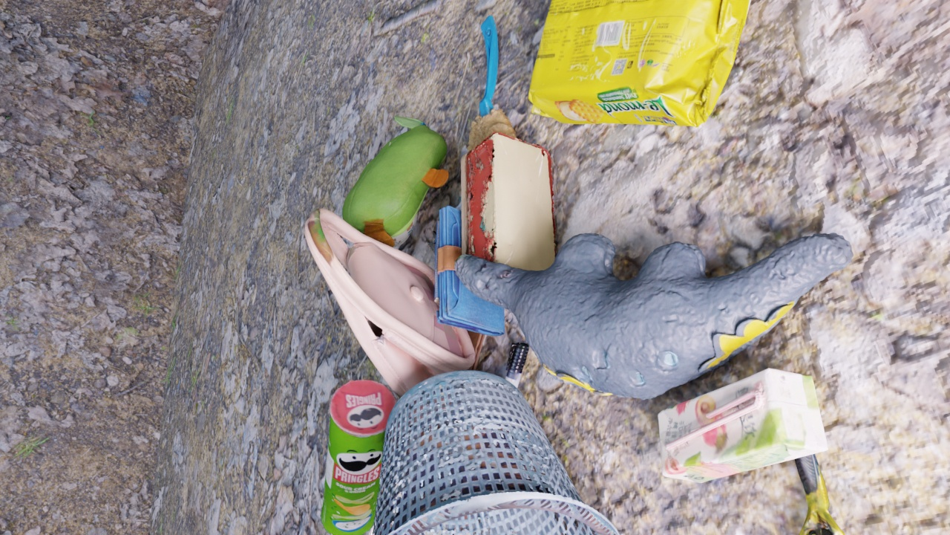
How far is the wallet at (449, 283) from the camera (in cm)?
77.4
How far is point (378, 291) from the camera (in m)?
0.715
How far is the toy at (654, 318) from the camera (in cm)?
57.0
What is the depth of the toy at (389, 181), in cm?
93.6
